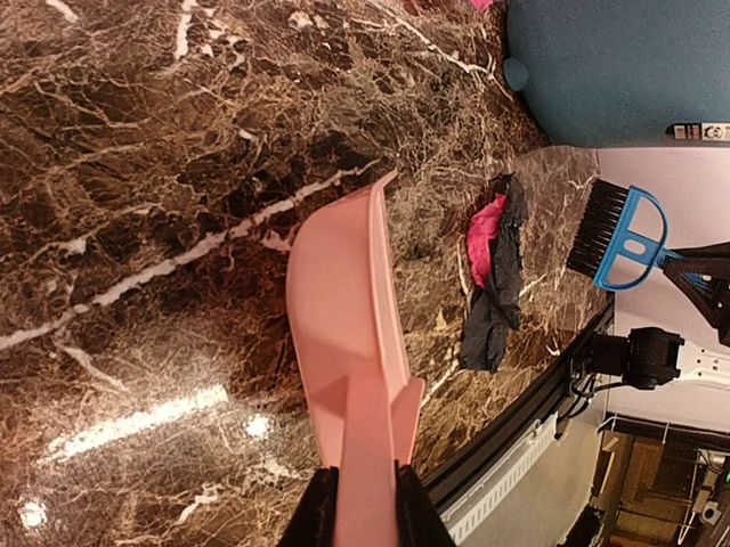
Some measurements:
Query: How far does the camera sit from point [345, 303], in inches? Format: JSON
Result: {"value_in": 4.8}
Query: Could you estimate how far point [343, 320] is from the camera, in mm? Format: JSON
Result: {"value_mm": 122}
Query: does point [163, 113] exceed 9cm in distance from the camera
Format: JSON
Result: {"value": true}
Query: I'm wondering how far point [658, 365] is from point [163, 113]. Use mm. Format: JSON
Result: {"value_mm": 602}
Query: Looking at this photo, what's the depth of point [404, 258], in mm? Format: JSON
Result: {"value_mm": 252}
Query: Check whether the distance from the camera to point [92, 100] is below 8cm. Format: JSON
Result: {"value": false}
